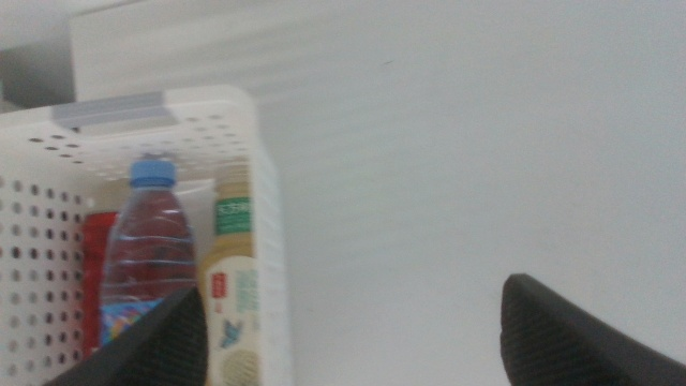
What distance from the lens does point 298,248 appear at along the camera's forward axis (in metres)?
0.441

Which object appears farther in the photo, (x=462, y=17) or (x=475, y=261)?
(x=462, y=17)

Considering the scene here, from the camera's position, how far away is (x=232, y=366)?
1.152 feet

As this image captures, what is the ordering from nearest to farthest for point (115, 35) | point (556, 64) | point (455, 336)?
1. point (455, 336)
2. point (556, 64)
3. point (115, 35)

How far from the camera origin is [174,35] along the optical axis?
1.645 feet

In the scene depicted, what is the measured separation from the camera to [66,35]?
1.764 ft

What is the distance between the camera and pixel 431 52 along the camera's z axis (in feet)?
1.524

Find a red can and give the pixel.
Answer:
(97, 272)

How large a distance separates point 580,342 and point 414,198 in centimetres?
35.4

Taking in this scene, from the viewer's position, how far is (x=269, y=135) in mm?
467

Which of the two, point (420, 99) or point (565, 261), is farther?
point (420, 99)

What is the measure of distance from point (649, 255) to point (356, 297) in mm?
246

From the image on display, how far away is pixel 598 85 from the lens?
0.438 metres

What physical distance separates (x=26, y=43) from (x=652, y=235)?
65.2 cm

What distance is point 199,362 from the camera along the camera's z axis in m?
0.108

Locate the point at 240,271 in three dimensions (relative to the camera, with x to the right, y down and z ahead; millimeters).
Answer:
(-82, 58, 365)

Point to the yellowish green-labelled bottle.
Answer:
[235,290]

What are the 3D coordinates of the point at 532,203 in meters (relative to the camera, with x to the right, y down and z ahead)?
(0.160, 0.007, 0.424)

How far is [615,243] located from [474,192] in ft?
0.402

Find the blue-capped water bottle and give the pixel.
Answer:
[150, 257]
